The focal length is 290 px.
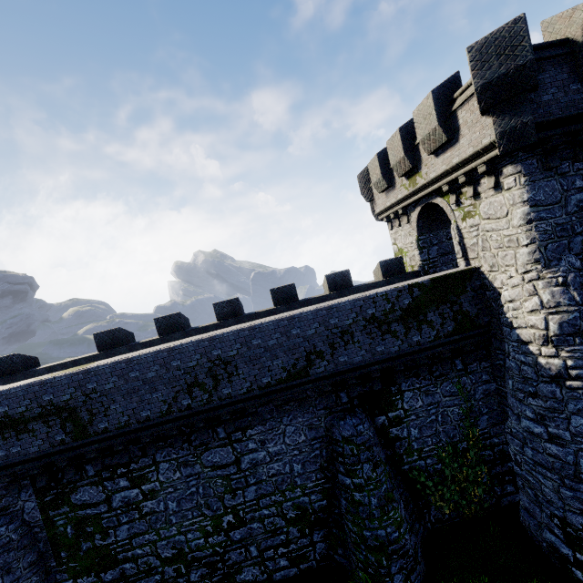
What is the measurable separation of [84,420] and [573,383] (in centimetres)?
1602

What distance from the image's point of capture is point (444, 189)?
11844 mm

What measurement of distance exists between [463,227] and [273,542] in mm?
14777

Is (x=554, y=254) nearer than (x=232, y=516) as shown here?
Yes

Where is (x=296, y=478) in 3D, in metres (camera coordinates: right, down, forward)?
(0.20, 7.48, 11.65)

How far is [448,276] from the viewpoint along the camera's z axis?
11.4m

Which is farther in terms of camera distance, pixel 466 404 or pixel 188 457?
pixel 466 404

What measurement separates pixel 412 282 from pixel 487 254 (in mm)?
2877

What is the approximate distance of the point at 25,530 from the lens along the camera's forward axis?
10.6 meters

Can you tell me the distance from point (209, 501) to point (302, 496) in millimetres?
3652

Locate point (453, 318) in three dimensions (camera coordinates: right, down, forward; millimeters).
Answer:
(6370, 1059, 11484)

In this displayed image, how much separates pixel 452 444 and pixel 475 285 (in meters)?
6.66

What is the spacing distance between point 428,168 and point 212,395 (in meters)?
12.6

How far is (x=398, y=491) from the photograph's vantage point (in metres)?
11.6

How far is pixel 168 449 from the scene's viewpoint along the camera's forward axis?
36.7 feet

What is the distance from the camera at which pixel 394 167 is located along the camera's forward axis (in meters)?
14.0

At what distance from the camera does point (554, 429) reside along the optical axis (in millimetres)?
9195

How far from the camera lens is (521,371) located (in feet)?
32.8

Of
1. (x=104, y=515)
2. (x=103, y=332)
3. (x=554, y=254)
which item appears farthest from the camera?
(x=103, y=332)

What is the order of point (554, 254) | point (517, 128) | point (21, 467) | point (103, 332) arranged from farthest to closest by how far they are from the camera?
1. point (103, 332)
2. point (21, 467)
3. point (554, 254)
4. point (517, 128)

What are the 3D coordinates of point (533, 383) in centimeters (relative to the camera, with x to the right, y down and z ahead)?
(793, 300, 956)

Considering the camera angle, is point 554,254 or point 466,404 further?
point 466,404

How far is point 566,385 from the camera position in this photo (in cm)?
883
